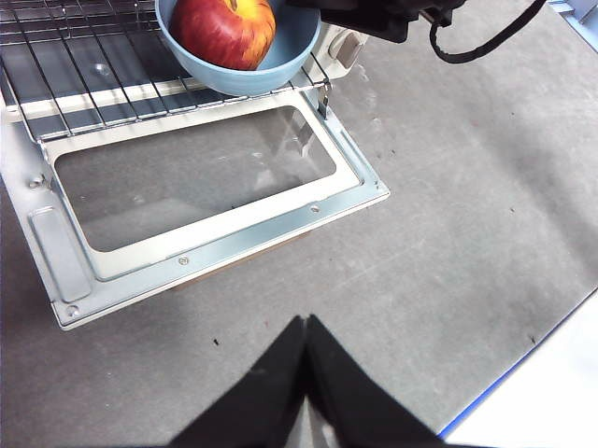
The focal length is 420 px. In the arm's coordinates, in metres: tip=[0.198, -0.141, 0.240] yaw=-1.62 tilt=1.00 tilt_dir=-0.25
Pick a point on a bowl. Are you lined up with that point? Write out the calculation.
Bowl: pixel (297, 23)
Where the gripper would land if lowered vertically: (214, 442)
Offset right in the picture ≈ 0.012 m
Offset up in the picture ≈ 0.282 m
Picture right, in the arm's axes = (cos(yaw), sin(yaw)) = (cos(-1.62), sin(-1.62)) = (-0.049, -0.999)
Picture up, in the arm's axes = (-sin(yaw), cos(yaw)) = (0.999, -0.049)
Move = offset right * picture right + offset up * picture up = 0.012 * (-0.049, -0.999) + 0.282 * (0.999, -0.049) = (0.281, -0.026) m
Target = tip + move = (0.198, -0.141) + (0.281, -0.026) = (0.479, -0.167) m
Length of the move = sqrt(0.281^2 + (-0.026)^2) = 0.282 m
Lined up (within 0.02 m)? 0.282 >= 0.02, so no
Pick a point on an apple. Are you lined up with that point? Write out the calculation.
Apple: pixel (229, 33)
Where the gripper would land if lowered vertically: (214, 442)
Offset right in the picture ≈ -0.039 m (measured parallel to the ground, though from here the point appears right of the landing spot)
Offset up in the picture ≈ 0.235 m
Picture right, in the arm's axes = (cos(yaw), sin(yaw)) = (cos(-1.62), sin(-1.62)) = (-0.049, -0.999)
Picture up, in the arm's axes = (-sin(yaw), cos(yaw)) = (0.999, -0.049)
Move = offset right * picture right + offset up * picture up = -0.039 * (-0.049, -0.999) + 0.235 * (0.999, -0.049) = (0.237, 0.027) m
Target = tip + move = (0.198, -0.141) + (0.237, 0.027) = (0.435, -0.114) m
Length of the move = sqrt(0.237^2 + 0.027^2) = 0.239 m
Lined up (within 0.02 m)? 0.239 >= 0.02, so no
